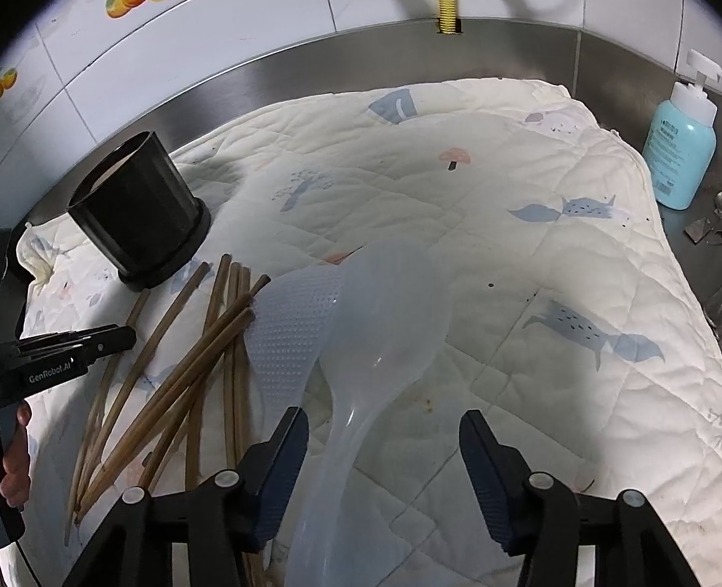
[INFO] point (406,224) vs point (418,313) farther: Point (406,224)
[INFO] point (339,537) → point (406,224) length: 0.200m
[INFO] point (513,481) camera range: 0.069m
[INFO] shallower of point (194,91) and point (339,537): Point (339,537)
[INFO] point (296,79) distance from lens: 0.303m
